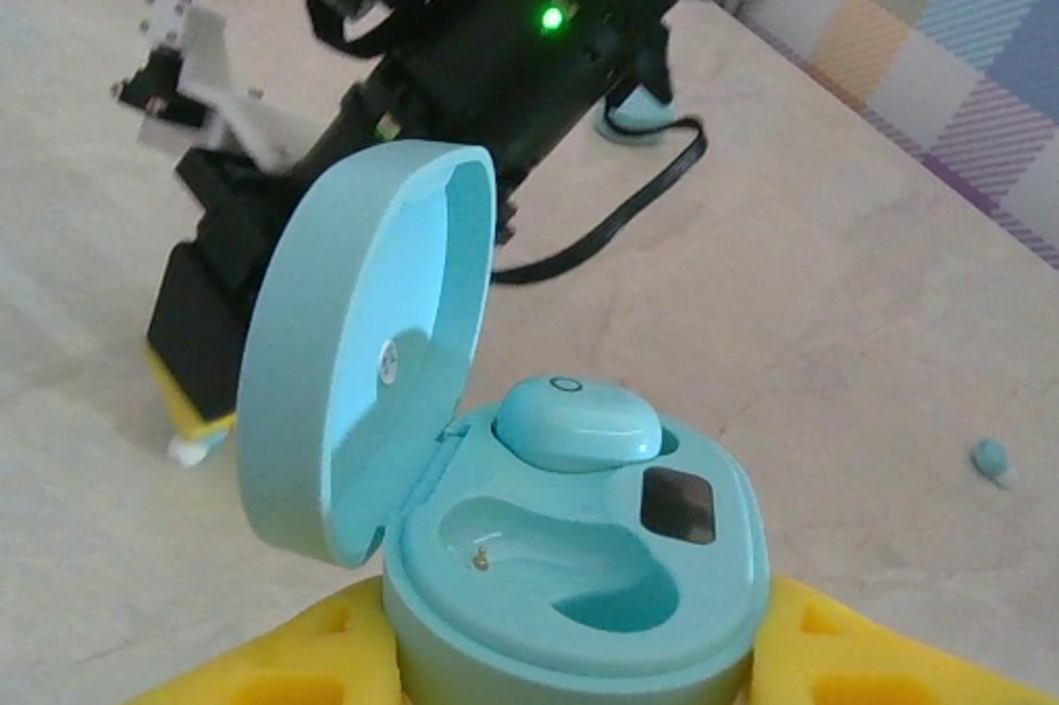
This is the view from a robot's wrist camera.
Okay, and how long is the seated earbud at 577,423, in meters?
0.020
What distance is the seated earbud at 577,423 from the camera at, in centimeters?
9.8
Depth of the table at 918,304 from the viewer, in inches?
22.1
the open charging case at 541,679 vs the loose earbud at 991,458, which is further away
loose earbud
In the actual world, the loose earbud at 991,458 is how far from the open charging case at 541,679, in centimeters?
44.6
